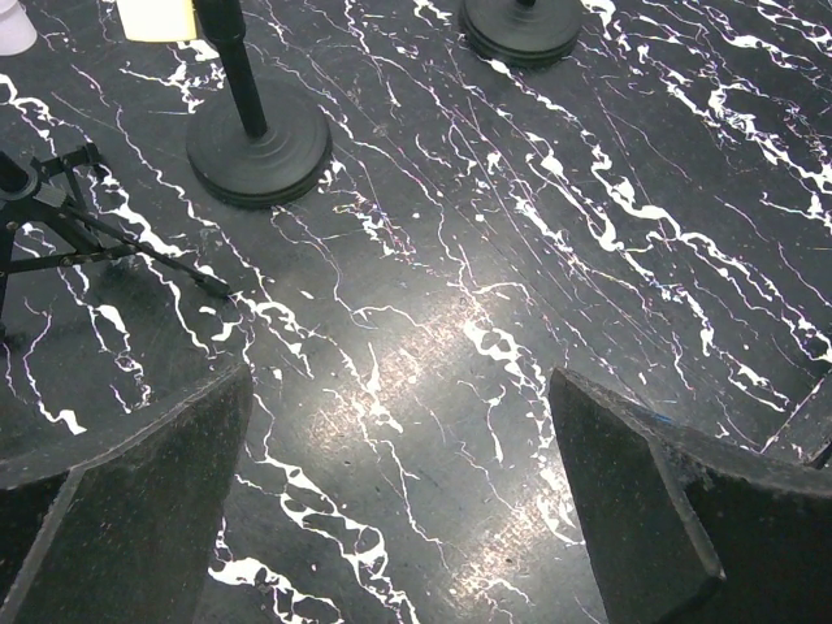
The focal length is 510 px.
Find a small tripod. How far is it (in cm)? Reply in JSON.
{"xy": [30, 200], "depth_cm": 26.9}
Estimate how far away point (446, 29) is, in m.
0.450
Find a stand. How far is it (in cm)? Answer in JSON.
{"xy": [524, 33], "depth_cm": 43.4}
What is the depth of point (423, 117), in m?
0.418
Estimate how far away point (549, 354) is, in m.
0.360
